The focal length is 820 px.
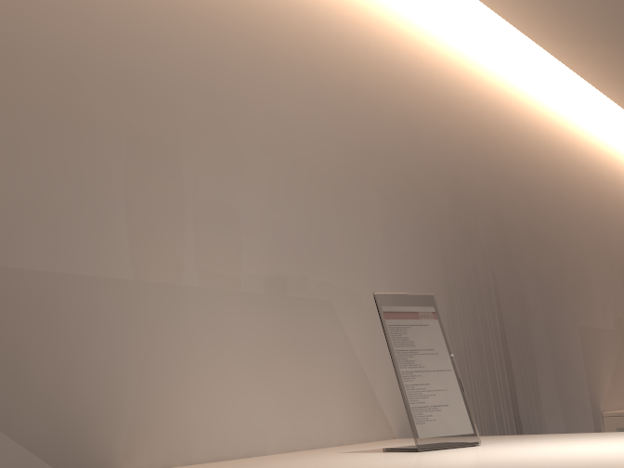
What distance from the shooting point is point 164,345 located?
1686 mm

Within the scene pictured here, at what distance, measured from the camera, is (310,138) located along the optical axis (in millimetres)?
2255

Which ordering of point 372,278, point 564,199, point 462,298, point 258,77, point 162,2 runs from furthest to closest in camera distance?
point 564,199, point 462,298, point 372,278, point 258,77, point 162,2

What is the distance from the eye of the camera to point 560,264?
3630mm

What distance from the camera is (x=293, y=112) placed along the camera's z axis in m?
2.21

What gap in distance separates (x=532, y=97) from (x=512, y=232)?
2.67 ft

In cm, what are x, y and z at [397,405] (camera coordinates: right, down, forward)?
(24, 48, 236)

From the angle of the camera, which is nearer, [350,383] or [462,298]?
[350,383]

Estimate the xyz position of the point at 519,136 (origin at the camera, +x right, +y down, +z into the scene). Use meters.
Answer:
(0.88, -0.42, 3.53)

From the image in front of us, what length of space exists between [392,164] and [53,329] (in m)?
1.39

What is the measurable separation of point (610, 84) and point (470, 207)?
1.47 meters

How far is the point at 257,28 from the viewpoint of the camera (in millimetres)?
2149

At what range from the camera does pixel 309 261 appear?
215 cm

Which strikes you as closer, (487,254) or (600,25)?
(487,254)

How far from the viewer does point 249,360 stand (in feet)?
6.19

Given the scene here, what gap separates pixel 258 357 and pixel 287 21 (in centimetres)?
95

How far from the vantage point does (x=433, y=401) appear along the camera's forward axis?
1742mm

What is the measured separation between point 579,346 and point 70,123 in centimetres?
270

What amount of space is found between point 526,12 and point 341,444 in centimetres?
189

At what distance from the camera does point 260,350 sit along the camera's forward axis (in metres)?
1.93

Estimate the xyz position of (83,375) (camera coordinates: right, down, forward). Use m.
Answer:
(-0.42, 0.26, 1.51)

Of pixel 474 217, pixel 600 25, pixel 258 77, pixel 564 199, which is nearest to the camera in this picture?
pixel 258 77

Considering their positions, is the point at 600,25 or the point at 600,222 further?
the point at 600,222
